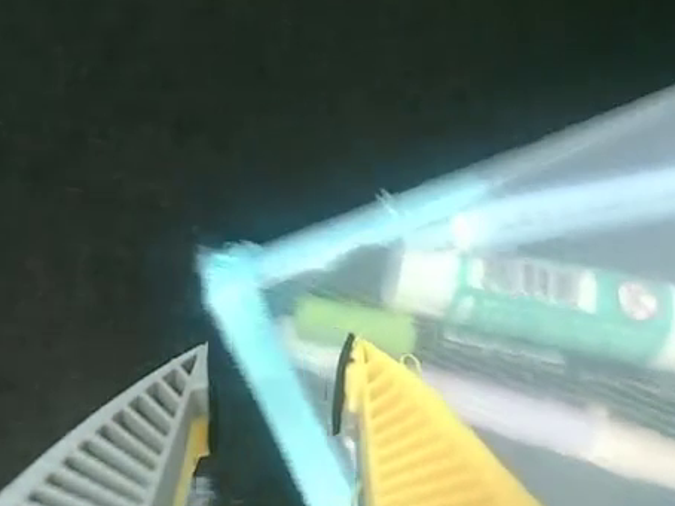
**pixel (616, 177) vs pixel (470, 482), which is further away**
Pixel (616, 177) is the farther one.

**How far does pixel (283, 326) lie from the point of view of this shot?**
It's roughly 155 millimetres from the lens.

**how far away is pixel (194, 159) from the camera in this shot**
Depth: 158 millimetres.

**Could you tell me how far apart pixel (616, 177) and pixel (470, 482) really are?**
Close to 97 millimetres.

